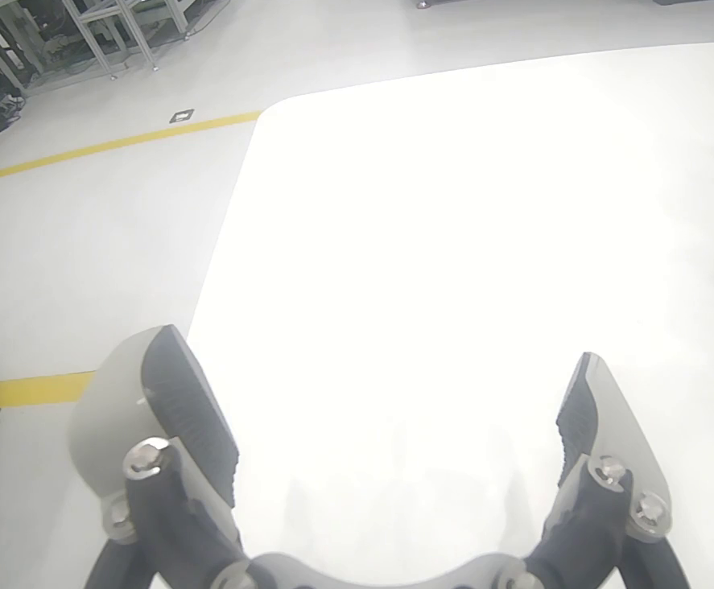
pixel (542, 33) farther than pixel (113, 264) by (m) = 0.6
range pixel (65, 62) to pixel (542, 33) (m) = 3.6
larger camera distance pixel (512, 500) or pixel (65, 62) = pixel (65, 62)
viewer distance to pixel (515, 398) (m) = 0.2
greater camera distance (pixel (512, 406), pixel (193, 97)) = pixel (193, 97)
